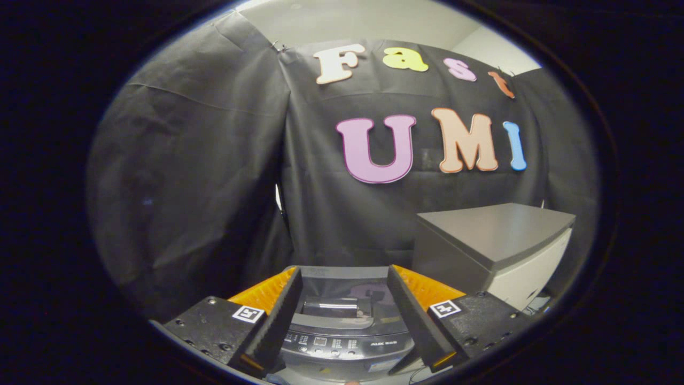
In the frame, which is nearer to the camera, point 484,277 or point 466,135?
point 484,277

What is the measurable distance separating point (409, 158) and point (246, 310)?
684mm

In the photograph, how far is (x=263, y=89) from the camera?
460 millimetres

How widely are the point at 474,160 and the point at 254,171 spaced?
2.651 feet

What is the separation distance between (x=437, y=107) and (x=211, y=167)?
80.8cm

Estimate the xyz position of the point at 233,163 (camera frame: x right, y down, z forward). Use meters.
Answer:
(-0.287, -0.105, 0.370)

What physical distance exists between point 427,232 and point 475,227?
11.2 centimetres

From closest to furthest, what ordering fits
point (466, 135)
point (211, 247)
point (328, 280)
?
point (211, 247) < point (328, 280) < point (466, 135)

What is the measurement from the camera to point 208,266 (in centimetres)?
27.5

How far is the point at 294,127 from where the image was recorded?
63.2cm

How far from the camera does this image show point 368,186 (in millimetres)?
688

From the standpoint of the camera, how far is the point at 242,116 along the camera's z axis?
1.255 feet

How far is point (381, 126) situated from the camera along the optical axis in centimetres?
62.1

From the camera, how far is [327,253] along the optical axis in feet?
2.392

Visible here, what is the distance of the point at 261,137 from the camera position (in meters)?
0.471

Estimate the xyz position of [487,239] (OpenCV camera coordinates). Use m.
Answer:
(0.212, 0.070, 0.193)

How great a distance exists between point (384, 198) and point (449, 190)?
0.277 m

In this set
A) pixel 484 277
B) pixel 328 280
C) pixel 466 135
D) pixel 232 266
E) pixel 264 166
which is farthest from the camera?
pixel 466 135

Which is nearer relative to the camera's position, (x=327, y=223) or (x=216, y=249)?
(x=216, y=249)

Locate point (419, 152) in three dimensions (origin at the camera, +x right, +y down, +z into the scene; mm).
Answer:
(281, -210, 614)

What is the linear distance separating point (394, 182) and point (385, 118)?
11.40 inches

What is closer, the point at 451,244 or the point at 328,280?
the point at 451,244

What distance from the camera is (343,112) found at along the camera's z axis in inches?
25.09
